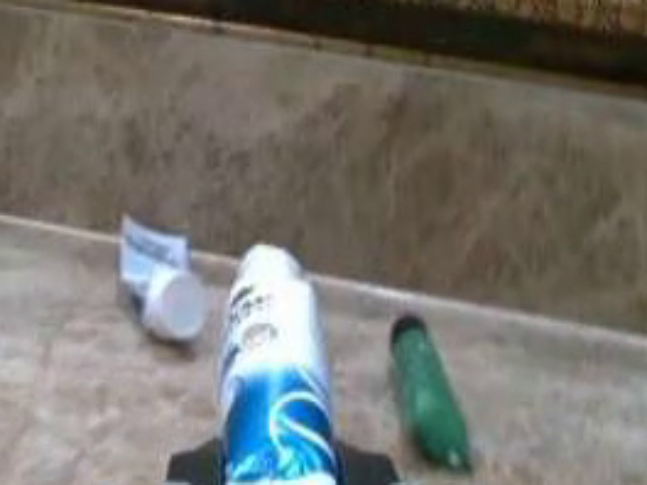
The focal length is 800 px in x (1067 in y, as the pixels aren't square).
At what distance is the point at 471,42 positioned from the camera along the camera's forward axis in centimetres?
54.2

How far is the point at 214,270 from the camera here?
22.19 inches

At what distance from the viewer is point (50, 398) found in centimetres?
39.0

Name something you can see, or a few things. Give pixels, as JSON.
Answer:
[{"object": "white-and-blue tube", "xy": [273, 395]}]

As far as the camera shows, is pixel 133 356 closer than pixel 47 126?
Yes

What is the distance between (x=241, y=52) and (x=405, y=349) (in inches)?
8.09

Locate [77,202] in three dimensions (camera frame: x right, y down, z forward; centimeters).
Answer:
(-18.6, -2.3, 58.5)

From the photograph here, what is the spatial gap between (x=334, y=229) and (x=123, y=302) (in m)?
0.158

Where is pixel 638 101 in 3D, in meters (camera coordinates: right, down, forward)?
(0.204, -0.070, 0.546)

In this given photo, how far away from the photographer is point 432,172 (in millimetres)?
563

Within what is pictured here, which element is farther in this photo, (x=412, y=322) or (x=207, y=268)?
(x=207, y=268)

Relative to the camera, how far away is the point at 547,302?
57.5cm

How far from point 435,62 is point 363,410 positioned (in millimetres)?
203

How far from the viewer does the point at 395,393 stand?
0.459 meters

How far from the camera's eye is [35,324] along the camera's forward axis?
1.493 ft

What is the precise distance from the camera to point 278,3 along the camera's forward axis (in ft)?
1.790

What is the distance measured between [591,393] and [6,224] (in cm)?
41.1

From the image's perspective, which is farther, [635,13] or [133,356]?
[635,13]
